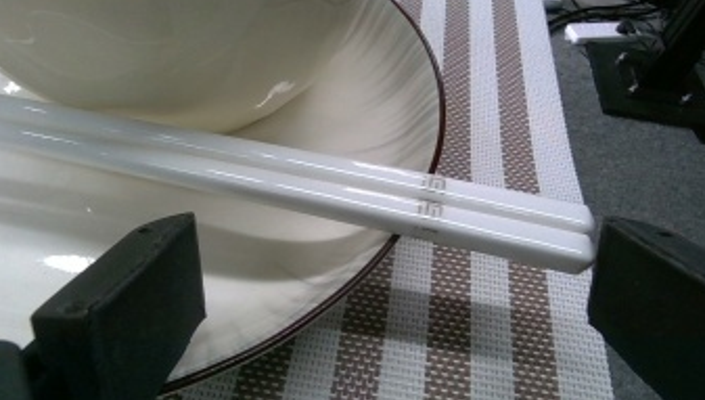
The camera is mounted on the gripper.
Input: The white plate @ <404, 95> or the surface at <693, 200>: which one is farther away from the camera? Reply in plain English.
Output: Of the white plate @ <404, 95> and the surface at <693, 200>, the one sitting further away is the surface at <693, 200>.
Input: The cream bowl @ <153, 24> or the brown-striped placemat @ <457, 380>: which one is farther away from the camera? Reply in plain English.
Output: Of the cream bowl @ <153, 24> and the brown-striped placemat @ <457, 380>, the one sitting further away is the brown-striped placemat.
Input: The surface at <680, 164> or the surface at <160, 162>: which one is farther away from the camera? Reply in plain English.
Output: Of the surface at <680, 164> and the surface at <160, 162>, the one sitting further away is the surface at <680, 164>.
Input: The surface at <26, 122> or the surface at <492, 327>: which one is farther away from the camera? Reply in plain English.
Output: Of the surface at <26, 122> and the surface at <492, 327>, the one sitting further away is the surface at <492, 327>.
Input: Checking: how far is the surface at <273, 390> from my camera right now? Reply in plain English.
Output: In camera coordinates, the surface at <273, 390> has a depth of 107 mm.
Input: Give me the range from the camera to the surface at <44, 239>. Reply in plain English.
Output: The photo places the surface at <44, 239> at a depth of 120 mm.
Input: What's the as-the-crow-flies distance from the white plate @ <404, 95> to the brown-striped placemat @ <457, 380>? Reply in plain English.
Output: From the white plate @ <404, 95> to the brown-striped placemat @ <457, 380> it is 84 mm.
